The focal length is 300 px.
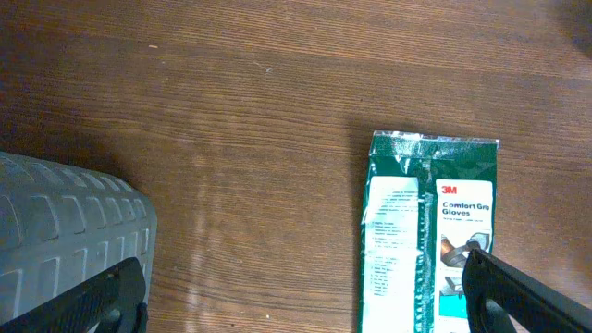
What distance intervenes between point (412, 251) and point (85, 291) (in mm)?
282

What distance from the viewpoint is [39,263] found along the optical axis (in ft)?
0.464

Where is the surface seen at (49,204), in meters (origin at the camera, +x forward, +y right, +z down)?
(0.155, -0.129, 0.020)

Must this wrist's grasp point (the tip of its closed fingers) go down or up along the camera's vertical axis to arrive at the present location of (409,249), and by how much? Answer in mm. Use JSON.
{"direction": "down", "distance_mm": 47}

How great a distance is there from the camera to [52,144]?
1.049 ft

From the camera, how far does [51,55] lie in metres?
0.326

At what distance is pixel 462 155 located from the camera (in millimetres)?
305

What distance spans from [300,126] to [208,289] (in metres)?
0.195

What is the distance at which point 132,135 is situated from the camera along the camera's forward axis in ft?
1.048

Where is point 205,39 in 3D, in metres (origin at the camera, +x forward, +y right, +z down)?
(0.325, -0.098, -0.139)

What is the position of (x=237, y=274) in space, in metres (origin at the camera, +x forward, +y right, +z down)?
(0.310, -0.061, 0.111)

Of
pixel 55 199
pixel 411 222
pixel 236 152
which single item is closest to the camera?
pixel 55 199

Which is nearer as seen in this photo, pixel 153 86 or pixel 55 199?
pixel 55 199

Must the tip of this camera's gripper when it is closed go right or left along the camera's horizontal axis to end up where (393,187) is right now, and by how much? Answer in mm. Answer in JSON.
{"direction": "right", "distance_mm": 97}

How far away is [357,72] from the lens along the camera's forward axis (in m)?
0.321

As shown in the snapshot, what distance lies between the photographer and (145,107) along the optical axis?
0.321 m

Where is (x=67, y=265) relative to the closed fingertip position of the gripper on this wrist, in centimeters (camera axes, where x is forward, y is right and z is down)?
(6.4, -12.2, 1.9)

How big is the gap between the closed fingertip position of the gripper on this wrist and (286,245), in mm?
221

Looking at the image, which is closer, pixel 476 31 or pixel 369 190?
pixel 369 190

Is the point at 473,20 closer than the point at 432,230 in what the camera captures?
No

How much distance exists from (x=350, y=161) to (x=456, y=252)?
0.449 ft

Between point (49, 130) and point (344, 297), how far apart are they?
36.0cm

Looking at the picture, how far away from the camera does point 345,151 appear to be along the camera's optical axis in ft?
1.034

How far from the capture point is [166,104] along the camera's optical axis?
12.64 inches

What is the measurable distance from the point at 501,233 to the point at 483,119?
12.0cm

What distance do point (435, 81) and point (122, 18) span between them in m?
0.348

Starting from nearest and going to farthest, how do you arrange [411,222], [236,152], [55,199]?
[55,199]
[411,222]
[236,152]
